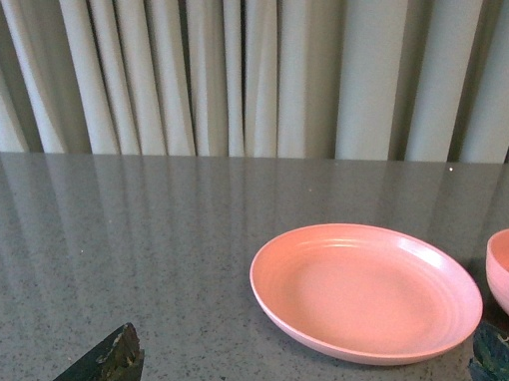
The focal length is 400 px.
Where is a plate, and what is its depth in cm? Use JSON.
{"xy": [366, 294], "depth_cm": 36.5}
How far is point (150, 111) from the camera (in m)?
0.69
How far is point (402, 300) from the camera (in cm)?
35.7
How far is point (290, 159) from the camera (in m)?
0.73
